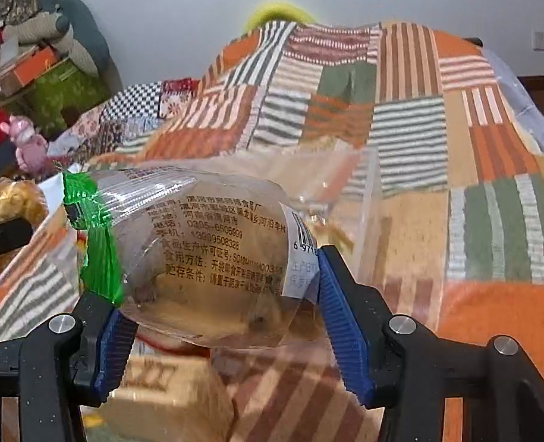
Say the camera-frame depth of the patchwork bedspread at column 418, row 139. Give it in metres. roughly 0.480 metres
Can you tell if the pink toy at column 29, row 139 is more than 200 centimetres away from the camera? no
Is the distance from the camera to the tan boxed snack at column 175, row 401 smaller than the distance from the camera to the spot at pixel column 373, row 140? yes
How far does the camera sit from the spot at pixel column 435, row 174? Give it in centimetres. roughly 38.4 centimetres
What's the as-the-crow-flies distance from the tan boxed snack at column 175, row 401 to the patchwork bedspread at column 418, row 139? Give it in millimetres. roughly 450 millimetres
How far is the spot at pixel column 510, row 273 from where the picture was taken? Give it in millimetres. roughly 237 millimetres
